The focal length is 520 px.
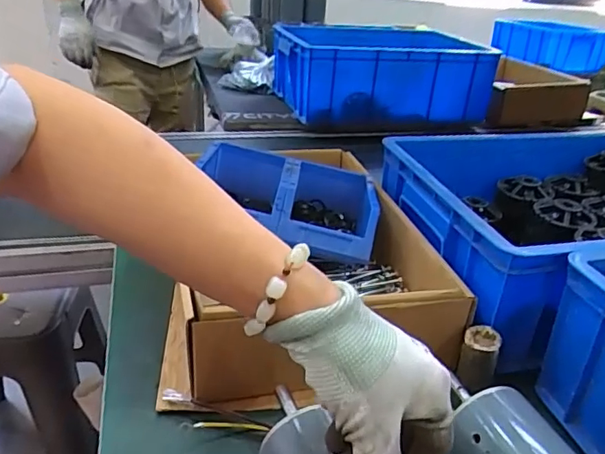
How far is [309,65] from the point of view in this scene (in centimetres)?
115.5

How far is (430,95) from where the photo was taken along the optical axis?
4.033ft

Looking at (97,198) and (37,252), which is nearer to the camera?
(97,198)

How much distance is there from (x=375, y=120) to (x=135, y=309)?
79.8 centimetres

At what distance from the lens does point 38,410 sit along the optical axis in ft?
3.17

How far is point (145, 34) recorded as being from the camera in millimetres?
1580

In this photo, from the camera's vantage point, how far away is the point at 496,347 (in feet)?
1.53

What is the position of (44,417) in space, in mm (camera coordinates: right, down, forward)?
(-476, 352, 967)

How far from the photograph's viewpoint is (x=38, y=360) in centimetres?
93.6

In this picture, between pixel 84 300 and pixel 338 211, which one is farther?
pixel 84 300

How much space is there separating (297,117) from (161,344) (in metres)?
0.79

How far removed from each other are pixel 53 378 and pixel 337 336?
33.01 inches

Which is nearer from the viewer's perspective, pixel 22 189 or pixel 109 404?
pixel 22 189

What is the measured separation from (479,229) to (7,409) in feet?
4.40

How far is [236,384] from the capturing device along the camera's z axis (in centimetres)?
46.4

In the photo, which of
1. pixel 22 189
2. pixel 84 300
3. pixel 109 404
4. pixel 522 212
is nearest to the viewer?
pixel 22 189

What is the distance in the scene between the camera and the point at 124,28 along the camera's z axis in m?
1.56

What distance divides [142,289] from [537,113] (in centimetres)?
112.4

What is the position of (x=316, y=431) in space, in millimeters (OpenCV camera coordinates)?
(11, 157, 401)

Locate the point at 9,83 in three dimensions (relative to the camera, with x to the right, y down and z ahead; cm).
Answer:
(-15.4, -7.5, 27.5)

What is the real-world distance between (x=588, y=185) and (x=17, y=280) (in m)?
0.79

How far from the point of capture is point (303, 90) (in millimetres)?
1264

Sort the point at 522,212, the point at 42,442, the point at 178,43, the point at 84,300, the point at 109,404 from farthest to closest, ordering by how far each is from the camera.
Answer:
the point at 178,43 → the point at 42,442 → the point at 84,300 → the point at 522,212 → the point at 109,404
